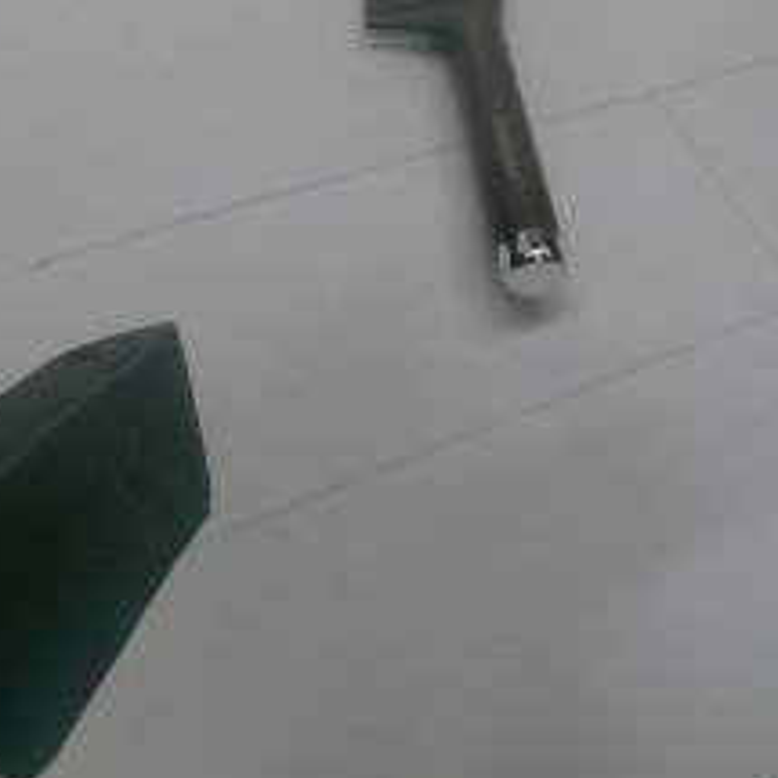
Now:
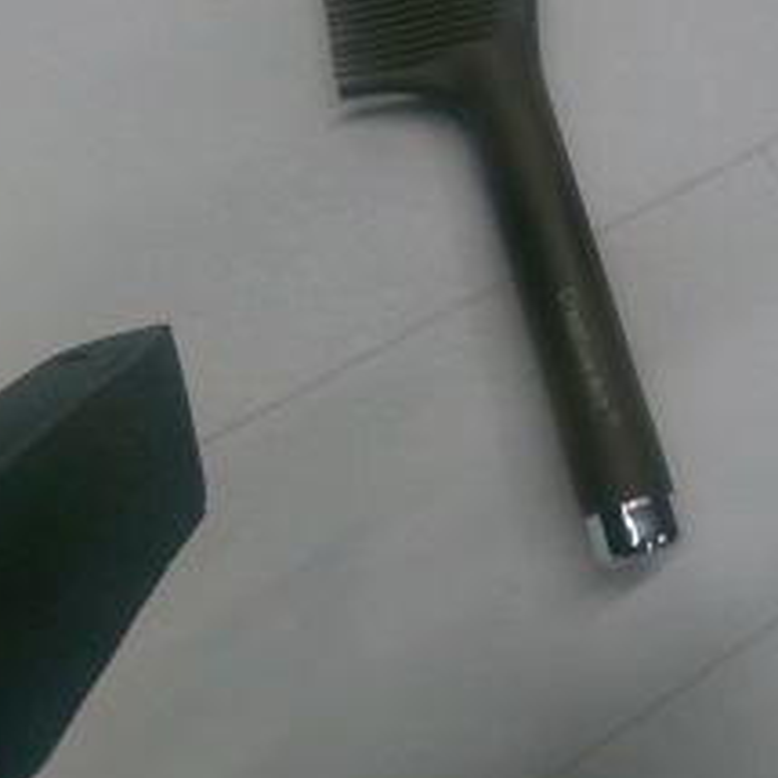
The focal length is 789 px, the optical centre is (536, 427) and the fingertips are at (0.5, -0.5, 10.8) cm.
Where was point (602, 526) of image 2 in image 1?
[505, 245]
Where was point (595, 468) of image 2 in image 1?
[504, 212]
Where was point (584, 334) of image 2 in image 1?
[507, 141]
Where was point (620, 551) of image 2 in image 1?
[517, 262]
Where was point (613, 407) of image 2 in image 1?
[522, 178]
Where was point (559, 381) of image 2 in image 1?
[486, 169]
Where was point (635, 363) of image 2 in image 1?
[541, 164]
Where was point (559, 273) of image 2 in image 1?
[495, 111]
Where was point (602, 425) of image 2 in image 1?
[512, 187]
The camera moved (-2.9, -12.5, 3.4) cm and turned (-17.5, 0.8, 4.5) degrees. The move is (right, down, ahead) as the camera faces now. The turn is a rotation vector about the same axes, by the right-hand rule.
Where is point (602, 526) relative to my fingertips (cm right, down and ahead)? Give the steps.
Same point in image 1: (505, 245)
Lens distortion: small
Corrected for the turn = (505, 245) rotated by (17.5, -0.8, -4.5) degrees = (463, -33)
Parallax in y = -33 − 526 = -559 px
Pixels from centre = -33 − 427 = -460 px
Depth = (focal length × move down − pixels from centre × move ahead) ÷ parallax = (789 × (-12.5) − (-460) × 3.4) ÷ (-559) = (-9862.5 − (-1564)) ÷ (-559) = -8298.5 ÷ (-559) = 14.8 cm
Right of the camera = (x − centre x) × depth ÷ focal length = (602 − 536) × 14.8 ÷ 789 = 1.2 cm
Down from the camera = (y − centre y) × depth ÷ focal length = (526 − 427) × 14.8 ÷ 789 = 1.9 cm
From the fingertips = (right, down, depth) − fingertips = (1.2, 1.9, 14.8) − (0.5, -0.5, 10.8) = (0.7, 2.4, 4.0) cm
Would the fingertips close on that exact spot? no
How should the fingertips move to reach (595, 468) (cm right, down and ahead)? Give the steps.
Same point in image 1: (504, 212)
Lens distortion: small
Corrected for the turn = (504, 212) rotated by (17.5, -0.8, -4.5) degrees = (458, -76)
Parallax in y = -76 − 468 = -544 px
Pixels from centre = -76 − 427 = -503 px
Depth = (focal length × move down − pixels from centre × move ahead) ÷ parallax = (789 × (-12.5) − (-503) × 3.4) ÷ (-544) = (-9862.5 − (-1710.2)) ÷ (-544) = -8152.3 ÷ (-544) = 15.0 cm
Right of the camera = (x − centre x) × depth ÷ focal length = (595 − 536) × 15.0 ÷ 789 = 1.1 cm
Down from the camera = (y − centre y) × depth ÷ focal length = (468 − 427) × 15.0 ÷ 789 = 0.8 cm
From the fingertips = (right, down, depth) − fingertips = (1.1, 0.8, 15.0) − (0.5, -0.5, 10.8) = (0.6, 1.3, 4.2) cm
Would the fingertips close on that exact spot? no
